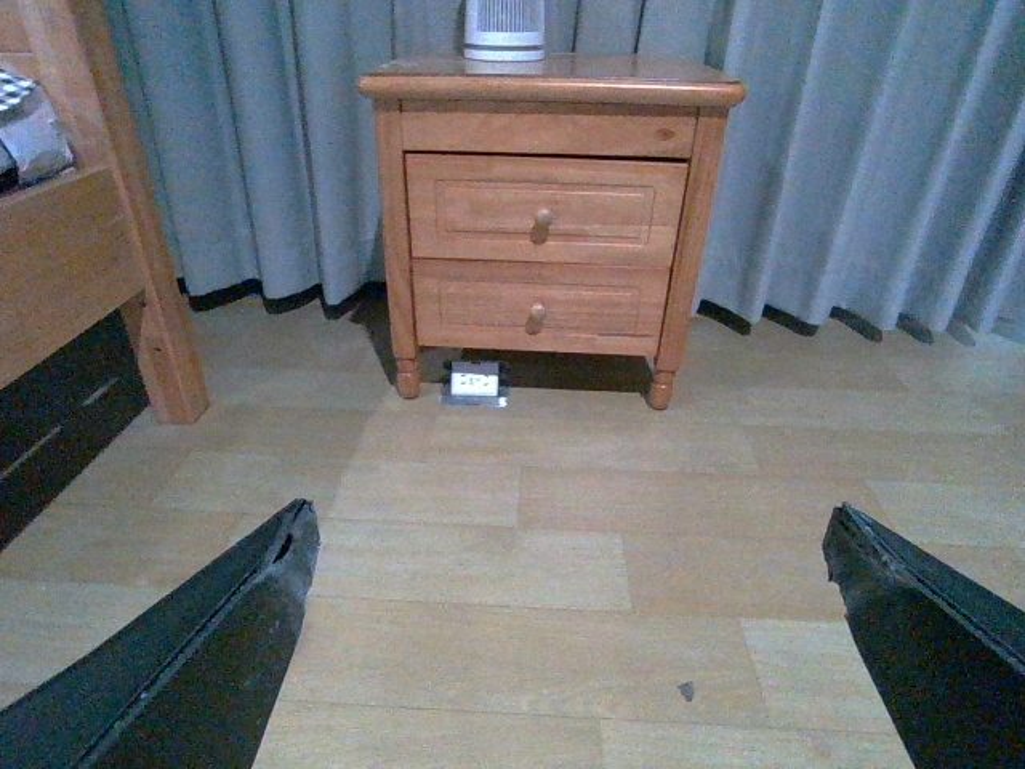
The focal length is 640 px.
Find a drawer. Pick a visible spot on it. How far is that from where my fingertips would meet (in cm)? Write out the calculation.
Where the fingertips would meet: at (568, 528), depth ~ 10.2 cm
Drawer: at (478, 207), depth ~ 86.9 cm
Forward = object depth - fingertip depth = 86.9 - 10.2 = 76.7 cm
Right of the fingertips ~ -5.5 cm
Down from the fingertips ~ -27.4 cm
Total distance = sqrt(forward**2 + right**2 + down**2) = sqrt(76.7**2 + (-5.5)**2 + (-27.4)**2) = 81.6 cm
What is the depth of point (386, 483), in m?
0.895
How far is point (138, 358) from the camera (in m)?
0.931
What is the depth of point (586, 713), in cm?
61.2
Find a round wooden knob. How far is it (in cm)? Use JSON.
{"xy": [535, 321], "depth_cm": 95.0}
